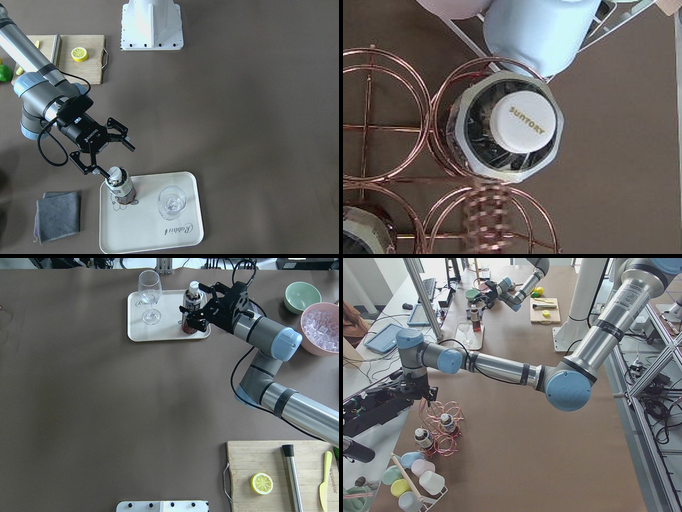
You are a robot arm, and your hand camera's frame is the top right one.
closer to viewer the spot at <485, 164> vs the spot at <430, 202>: spot at <485, 164>
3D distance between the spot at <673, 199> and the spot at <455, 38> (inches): 10
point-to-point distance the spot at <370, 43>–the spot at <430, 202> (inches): 6
